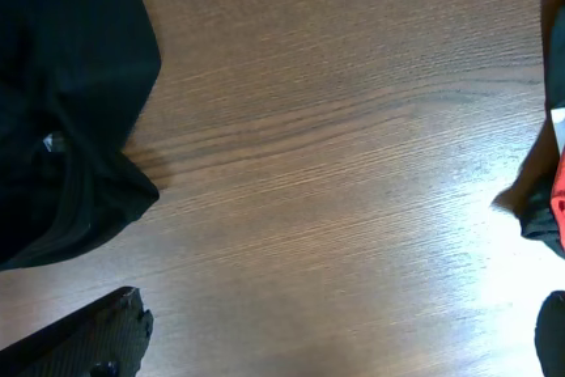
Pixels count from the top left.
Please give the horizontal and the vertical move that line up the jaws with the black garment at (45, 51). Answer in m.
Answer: left 0.192 m / up 0.020 m
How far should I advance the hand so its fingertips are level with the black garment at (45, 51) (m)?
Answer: 0.200 m
